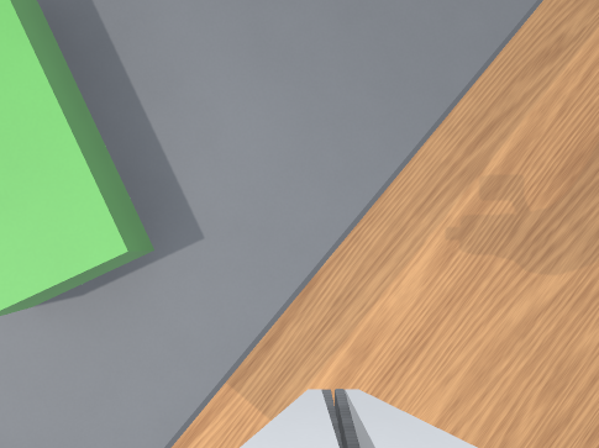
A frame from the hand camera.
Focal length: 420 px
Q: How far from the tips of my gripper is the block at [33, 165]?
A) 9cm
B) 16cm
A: A
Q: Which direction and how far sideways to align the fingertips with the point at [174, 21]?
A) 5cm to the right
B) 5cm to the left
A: B
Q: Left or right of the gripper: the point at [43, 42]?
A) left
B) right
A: A
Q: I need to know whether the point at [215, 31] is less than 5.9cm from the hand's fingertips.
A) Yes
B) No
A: B
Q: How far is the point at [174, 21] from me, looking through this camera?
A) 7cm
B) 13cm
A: B
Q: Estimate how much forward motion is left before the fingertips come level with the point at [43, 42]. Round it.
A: 3cm.
